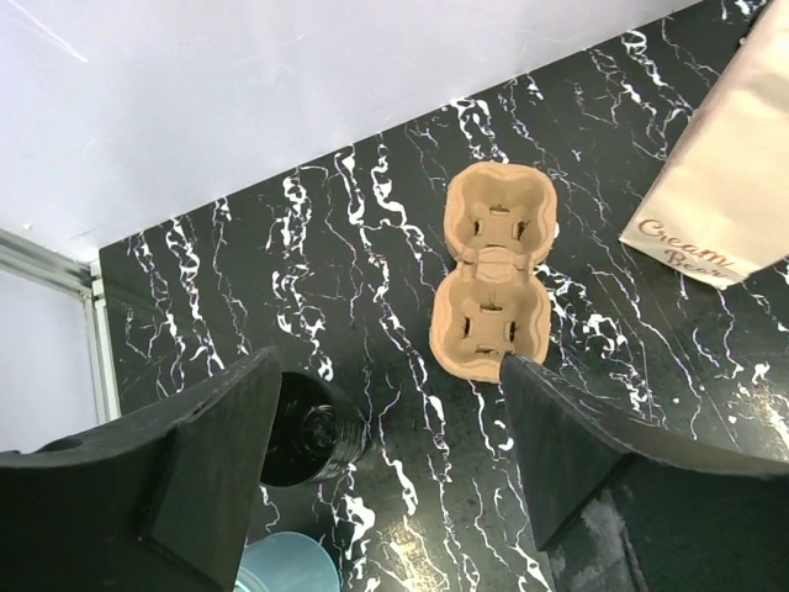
> To drag the white paper bag at (x=710, y=218) away from the centre of the photo, which way should it be pulled, left or right? Return JSON.
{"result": "right"}
> If I pad the canvas so the white paper bag at (x=710, y=218) ends up centred, which side needs no padding, right or left? Return JSON.
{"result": "left"}
